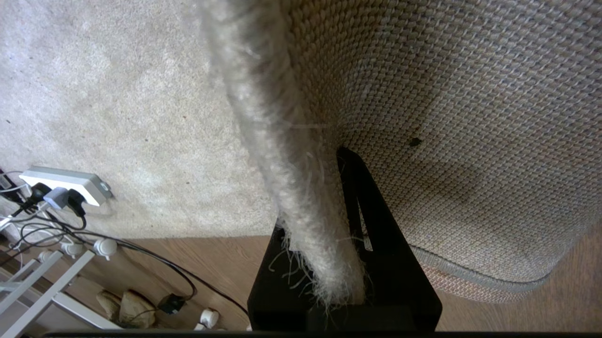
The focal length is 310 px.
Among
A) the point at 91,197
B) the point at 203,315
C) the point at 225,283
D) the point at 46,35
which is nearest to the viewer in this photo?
the point at 46,35

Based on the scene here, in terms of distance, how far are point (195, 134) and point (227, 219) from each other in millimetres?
164

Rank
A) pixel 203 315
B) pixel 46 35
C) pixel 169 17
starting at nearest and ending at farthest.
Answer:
pixel 169 17, pixel 46 35, pixel 203 315

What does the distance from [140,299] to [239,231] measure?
0.815 metres

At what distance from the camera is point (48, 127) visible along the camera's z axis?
0.473 meters

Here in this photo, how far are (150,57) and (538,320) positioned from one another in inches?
21.27

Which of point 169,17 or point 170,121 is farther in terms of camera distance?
point 170,121

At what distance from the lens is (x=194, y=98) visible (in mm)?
326

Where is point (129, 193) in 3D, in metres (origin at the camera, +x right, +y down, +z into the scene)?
(-0.308, 0.032, 0.541)

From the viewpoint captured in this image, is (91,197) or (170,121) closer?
(170,121)

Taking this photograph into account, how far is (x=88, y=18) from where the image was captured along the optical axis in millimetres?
299

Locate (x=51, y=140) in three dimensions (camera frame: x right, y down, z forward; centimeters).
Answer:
(-41.5, -5.7, 50.1)

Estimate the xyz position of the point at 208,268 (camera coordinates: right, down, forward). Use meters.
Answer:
(-0.209, 0.205, 0.676)

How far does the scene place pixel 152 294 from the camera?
1.008 meters

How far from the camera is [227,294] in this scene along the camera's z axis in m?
0.747

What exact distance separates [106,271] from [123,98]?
91.1cm

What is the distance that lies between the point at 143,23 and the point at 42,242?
911mm

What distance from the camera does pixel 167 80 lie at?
0.322 meters

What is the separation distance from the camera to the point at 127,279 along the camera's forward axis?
994mm

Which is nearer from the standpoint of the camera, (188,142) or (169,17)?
(169,17)

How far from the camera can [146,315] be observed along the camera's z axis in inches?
42.85

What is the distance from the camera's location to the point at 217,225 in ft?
1.656

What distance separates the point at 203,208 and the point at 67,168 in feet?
0.940
